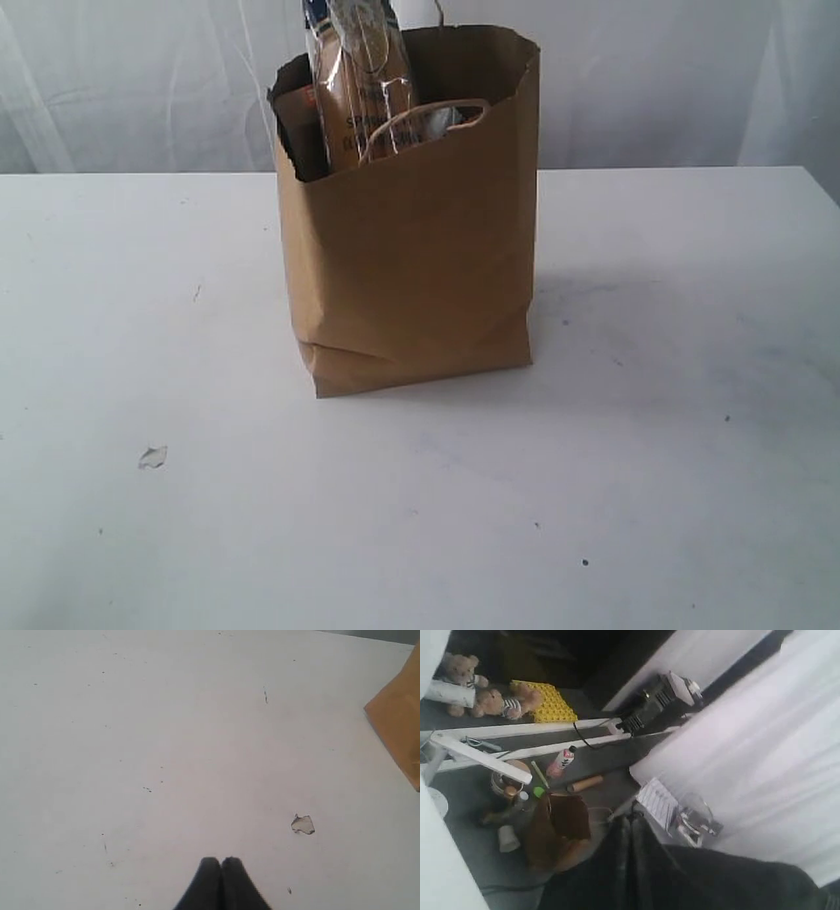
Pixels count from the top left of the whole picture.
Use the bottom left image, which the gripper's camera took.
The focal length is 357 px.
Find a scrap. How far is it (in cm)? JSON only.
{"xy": [302, 824], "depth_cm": 31.6}
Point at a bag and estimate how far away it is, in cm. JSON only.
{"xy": [417, 725], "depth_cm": 35.3}
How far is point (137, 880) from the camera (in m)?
0.256
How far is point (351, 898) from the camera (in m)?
0.269
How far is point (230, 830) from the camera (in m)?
0.299
